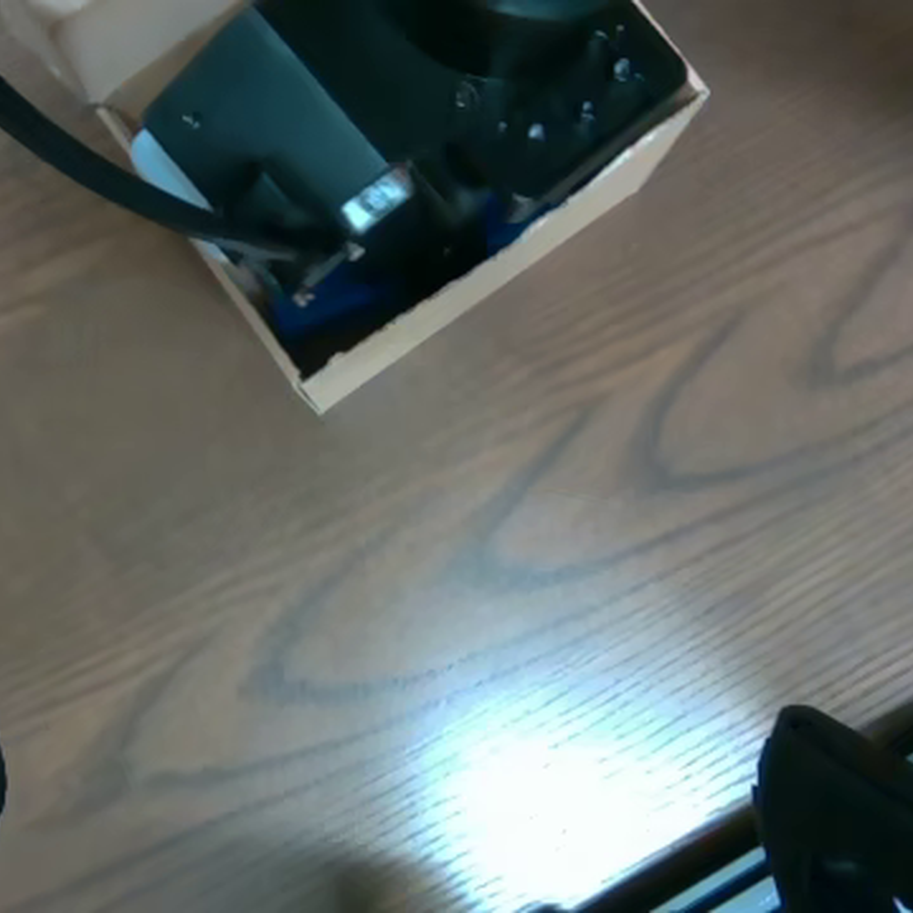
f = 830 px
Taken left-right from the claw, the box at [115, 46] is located 3.9 inches left.
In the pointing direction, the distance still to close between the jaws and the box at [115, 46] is 11.1 inches.
